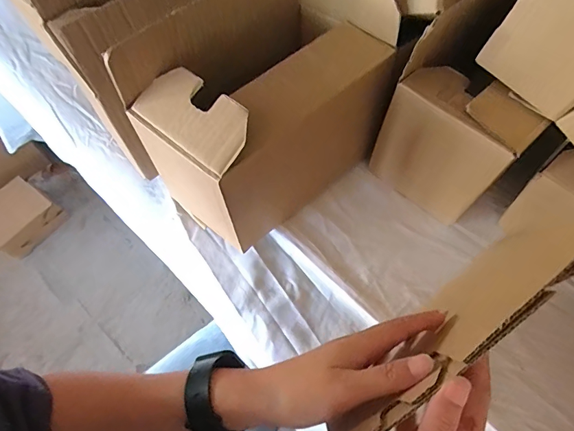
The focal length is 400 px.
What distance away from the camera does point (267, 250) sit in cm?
48.6

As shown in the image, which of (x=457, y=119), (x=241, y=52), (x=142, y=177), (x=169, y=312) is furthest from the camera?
(x=169, y=312)

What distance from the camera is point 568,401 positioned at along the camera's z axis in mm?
420

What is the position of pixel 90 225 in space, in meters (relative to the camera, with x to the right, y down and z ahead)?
(-0.578, 0.029, 1.166)

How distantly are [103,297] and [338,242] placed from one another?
849mm

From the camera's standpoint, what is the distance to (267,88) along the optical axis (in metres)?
0.38

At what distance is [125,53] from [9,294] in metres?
1.08

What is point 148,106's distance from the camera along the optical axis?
14.79 inches

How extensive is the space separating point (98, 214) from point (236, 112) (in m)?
0.99

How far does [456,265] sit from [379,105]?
21.6 cm

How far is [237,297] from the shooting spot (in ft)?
1.54

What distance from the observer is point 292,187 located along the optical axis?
46.8cm

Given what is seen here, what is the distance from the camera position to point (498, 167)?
377 mm

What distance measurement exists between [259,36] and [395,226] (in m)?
0.28

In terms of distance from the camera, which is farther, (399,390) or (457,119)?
(457,119)

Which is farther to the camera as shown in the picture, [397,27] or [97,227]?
[97,227]

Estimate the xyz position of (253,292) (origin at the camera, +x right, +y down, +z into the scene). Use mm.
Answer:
(-39, 90, 468)

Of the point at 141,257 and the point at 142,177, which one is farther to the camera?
the point at 141,257

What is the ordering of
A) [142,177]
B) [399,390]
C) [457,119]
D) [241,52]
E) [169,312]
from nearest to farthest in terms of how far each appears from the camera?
[399,390], [457,119], [241,52], [142,177], [169,312]

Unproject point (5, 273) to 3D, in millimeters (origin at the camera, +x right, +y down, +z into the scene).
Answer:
(-805, 166, 1136)

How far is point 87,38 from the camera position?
0.36 meters

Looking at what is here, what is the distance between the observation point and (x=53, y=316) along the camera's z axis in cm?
109.7

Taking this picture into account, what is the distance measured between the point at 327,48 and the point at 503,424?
0.42m
